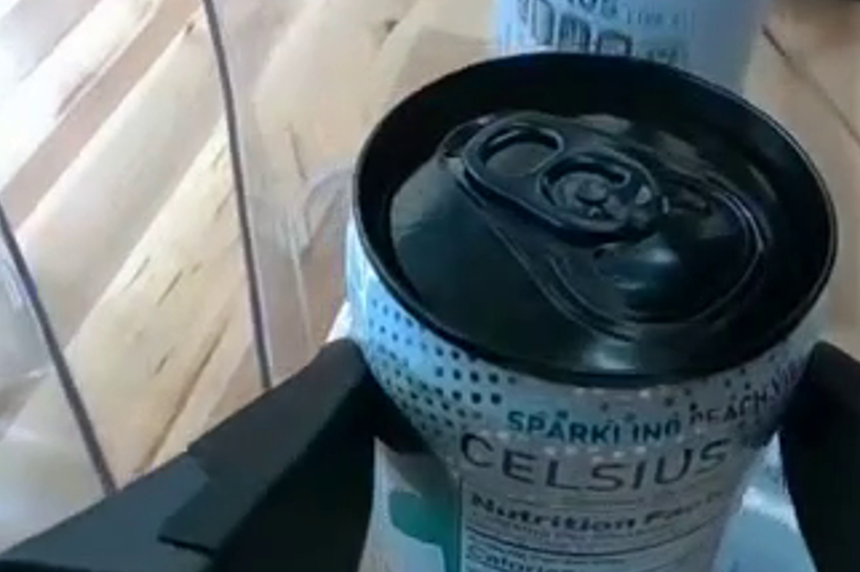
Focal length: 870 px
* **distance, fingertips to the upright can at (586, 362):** 3 centimetres
